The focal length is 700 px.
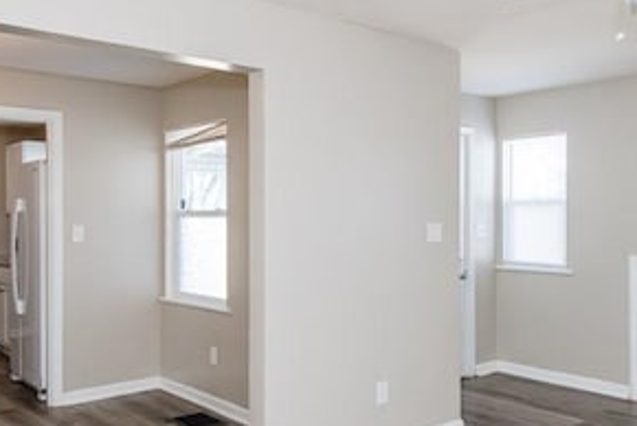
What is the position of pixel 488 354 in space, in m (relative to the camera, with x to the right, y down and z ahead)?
(1.48, 1.23, 5.95)

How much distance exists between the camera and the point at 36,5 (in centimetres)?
271

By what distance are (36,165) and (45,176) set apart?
200 millimetres

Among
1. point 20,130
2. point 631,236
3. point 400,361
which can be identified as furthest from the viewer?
point 20,130

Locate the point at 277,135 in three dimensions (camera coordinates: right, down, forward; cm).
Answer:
(-19, -39, 347)

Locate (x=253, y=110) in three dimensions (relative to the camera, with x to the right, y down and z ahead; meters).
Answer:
(-0.31, -0.50, 3.48)

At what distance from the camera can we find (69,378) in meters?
5.16

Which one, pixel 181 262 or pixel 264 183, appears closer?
pixel 264 183

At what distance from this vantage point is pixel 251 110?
3504mm

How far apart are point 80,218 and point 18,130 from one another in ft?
8.98

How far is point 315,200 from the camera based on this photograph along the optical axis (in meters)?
3.62

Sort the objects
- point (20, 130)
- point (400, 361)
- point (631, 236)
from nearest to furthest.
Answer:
1. point (400, 361)
2. point (631, 236)
3. point (20, 130)

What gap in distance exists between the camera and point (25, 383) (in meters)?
5.71

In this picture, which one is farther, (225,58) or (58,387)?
(58,387)

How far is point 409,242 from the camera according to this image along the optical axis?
13.3 ft

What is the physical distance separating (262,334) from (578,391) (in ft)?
10.1

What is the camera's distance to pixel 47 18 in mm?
2729

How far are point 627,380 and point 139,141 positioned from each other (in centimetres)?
416

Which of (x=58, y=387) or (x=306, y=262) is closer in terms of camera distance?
(x=306, y=262)

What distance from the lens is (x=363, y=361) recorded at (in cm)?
384

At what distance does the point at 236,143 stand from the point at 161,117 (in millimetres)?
1174

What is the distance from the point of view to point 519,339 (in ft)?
19.2

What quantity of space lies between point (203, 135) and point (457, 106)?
191 centimetres
